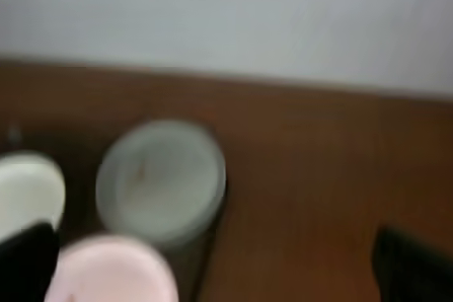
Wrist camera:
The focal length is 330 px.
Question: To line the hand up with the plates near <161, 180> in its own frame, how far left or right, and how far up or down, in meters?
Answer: Move 0.079 m left and 0.217 m down.

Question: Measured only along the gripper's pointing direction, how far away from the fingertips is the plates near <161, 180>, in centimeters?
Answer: 33.6 cm along the approach axis.

